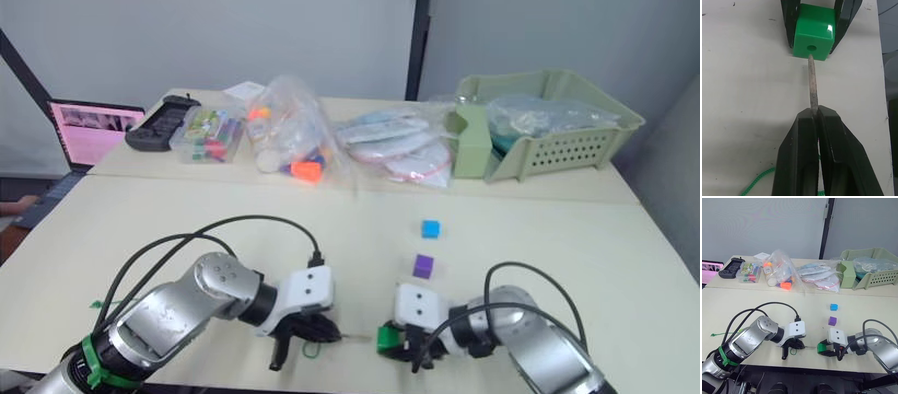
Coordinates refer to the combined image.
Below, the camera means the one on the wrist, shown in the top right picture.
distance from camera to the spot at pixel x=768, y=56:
0.131 m.
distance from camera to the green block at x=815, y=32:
0.112 m.
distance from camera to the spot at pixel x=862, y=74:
0.135 m.
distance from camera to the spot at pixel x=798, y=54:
0.129 m.
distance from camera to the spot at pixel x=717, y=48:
0.128 m.
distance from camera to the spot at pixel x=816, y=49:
0.123 m.
